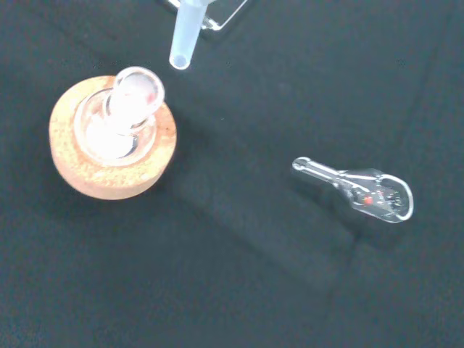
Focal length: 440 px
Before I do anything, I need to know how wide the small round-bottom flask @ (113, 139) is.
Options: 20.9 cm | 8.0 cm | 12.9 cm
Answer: 8.0 cm
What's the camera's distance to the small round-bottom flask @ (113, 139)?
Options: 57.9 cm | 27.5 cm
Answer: 27.5 cm
